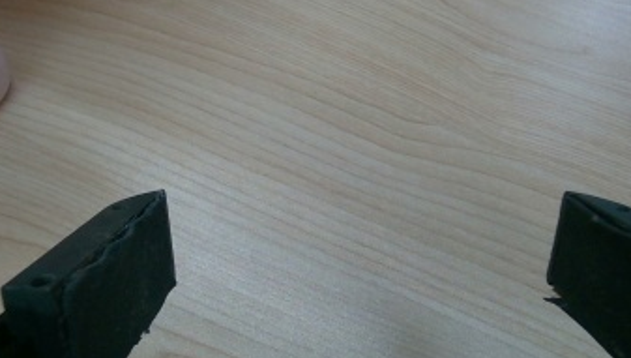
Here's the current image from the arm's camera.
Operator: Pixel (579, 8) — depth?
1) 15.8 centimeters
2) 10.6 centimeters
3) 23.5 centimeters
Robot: 3
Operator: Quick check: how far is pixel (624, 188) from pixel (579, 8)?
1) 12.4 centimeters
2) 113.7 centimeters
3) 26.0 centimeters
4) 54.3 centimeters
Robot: 1
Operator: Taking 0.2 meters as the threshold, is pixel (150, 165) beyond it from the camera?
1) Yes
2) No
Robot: 2
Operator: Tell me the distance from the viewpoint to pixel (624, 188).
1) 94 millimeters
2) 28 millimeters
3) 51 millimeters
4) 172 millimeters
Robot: 4
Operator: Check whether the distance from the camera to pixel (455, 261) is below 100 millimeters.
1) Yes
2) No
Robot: 2
